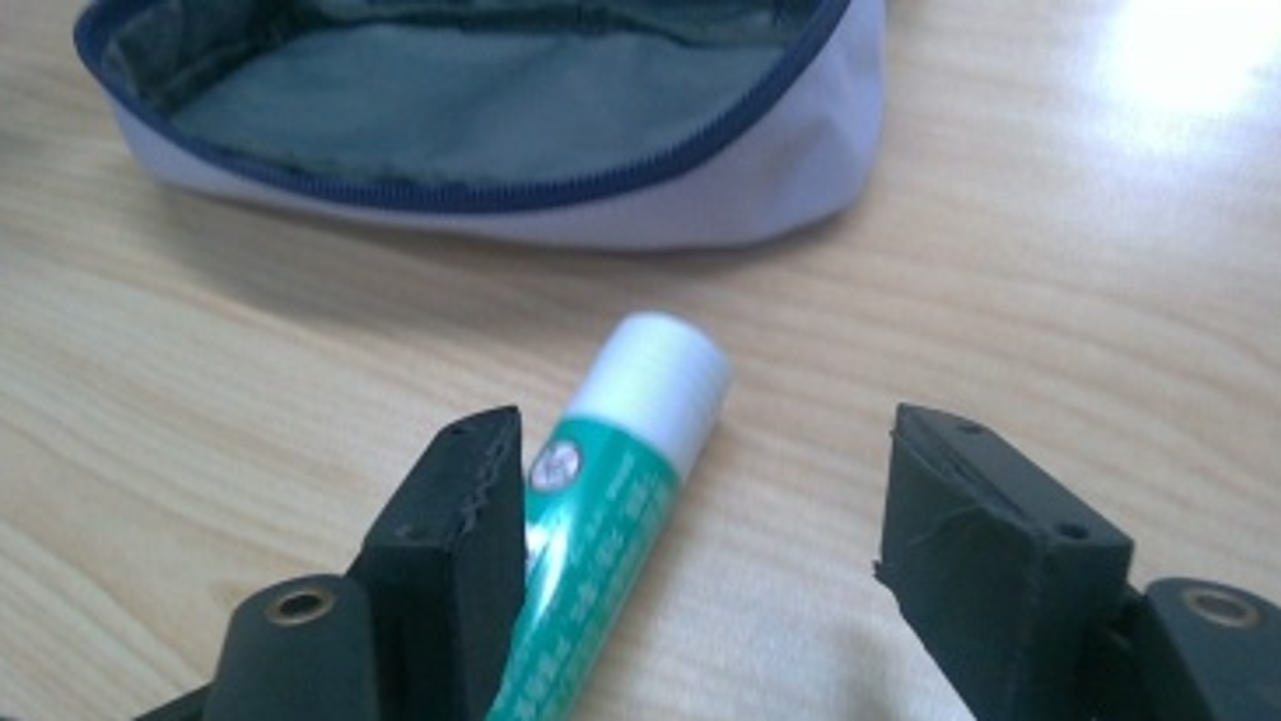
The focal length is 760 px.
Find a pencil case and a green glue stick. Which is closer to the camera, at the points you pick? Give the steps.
Pencil case: pixel (603, 124), depth ≈ 21.3 cm
Green glue stick: pixel (610, 467), depth ≈ 13.1 cm
Depths: 13.1 < 21.3
Answer: green glue stick
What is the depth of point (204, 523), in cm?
15.9
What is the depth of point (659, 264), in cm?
18.7
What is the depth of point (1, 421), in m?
0.18
